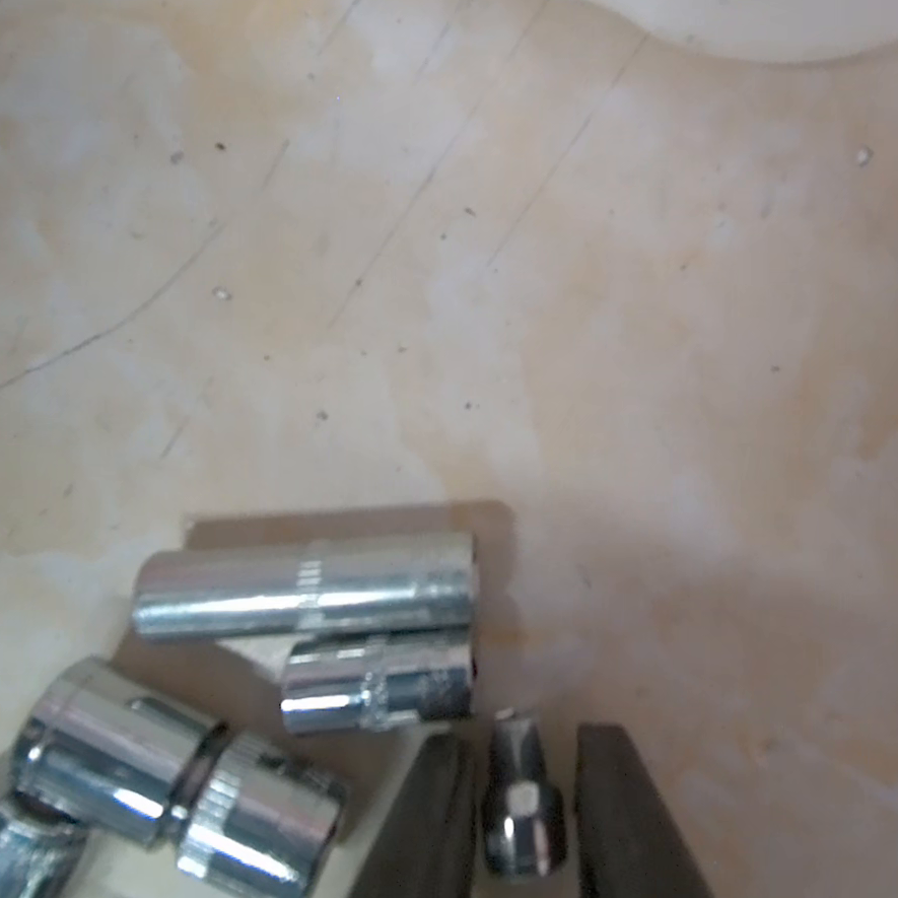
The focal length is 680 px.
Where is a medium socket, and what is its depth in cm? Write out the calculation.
Location: (344, 586)
Edges: (133, 597), (477, 578)
Apparent span = √((477 - 133)² + (597 - 578)²) = 345 px
Physical span ≈ 4.8 cm
Distance from the camera = focal length · physical span / apparent span = 680 · 4.8 / 345 = 9.5 cm
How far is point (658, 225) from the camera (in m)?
0.10
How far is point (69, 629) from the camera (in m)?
0.10
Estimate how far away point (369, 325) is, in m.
0.10
